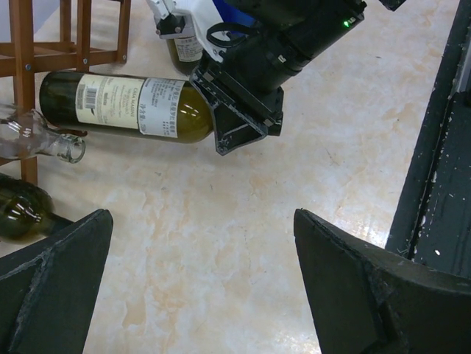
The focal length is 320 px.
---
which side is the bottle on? left
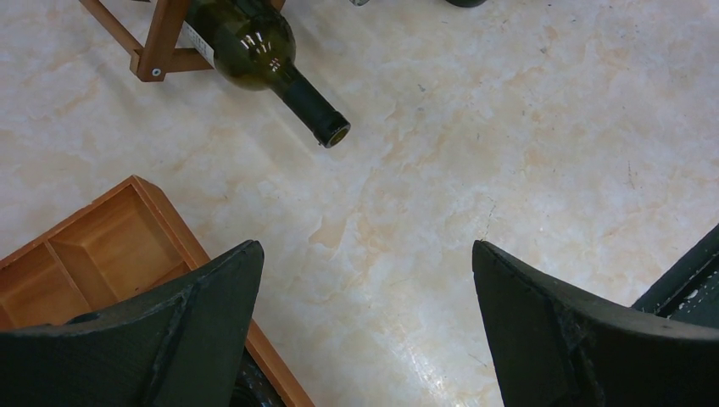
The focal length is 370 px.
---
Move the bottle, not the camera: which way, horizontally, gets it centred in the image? right
